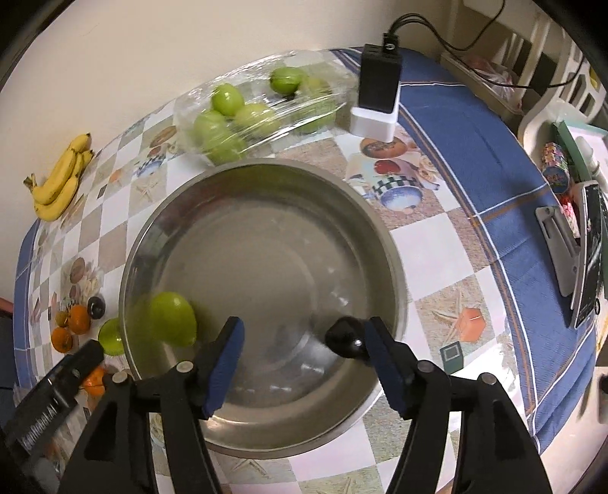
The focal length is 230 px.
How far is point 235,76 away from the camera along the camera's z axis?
0.714 ft

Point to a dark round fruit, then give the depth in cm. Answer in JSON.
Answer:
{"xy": [344, 336], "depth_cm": 14.7}

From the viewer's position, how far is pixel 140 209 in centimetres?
23.3

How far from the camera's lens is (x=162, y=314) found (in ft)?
0.511

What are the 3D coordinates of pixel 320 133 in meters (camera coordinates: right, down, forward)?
(0.020, -0.142, 0.232)

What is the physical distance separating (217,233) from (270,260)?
59 millimetres

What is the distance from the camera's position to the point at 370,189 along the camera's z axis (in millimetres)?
202

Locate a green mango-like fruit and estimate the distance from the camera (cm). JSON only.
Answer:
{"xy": [171, 317], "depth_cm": 15.4}

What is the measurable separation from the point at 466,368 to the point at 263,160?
0.810 feet

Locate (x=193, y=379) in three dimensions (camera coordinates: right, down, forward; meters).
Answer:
(-0.038, 0.041, 0.067)

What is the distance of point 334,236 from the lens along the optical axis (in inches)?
7.33

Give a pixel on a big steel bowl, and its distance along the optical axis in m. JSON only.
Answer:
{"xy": [266, 228], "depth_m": 0.200}

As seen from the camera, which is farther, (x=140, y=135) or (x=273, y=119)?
(x=140, y=135)

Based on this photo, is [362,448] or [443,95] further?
[443,95]

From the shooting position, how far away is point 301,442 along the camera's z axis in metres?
0.119

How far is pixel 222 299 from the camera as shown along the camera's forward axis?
0.187 m

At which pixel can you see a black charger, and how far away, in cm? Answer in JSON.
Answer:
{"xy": [380, 84], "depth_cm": 16.2}

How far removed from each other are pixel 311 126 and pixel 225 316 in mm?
205

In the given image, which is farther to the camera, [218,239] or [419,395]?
[218,239]

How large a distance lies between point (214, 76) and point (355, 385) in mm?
490

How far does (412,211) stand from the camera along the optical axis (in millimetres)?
190
